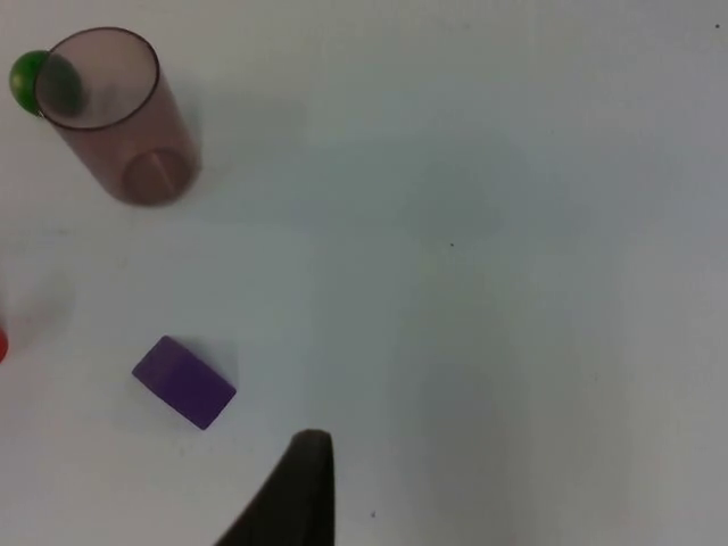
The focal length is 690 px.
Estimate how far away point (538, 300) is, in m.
0.419
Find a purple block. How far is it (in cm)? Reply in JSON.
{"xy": [171, 370], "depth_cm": 37.7}
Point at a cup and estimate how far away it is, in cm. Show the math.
Position in the image: (105, 96)
Edge pixels: (76, 33), (151, 205)
Apparent size = sqrt((151 - 76)^2 + (205 - 33)^2) = 188 px
Physical size: about 10.8 cm
Depth = focal length * physical size / apparent size = 690 * 10.8 / 188 = 39.6 cm
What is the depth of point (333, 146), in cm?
46.9
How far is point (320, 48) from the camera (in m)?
0.502
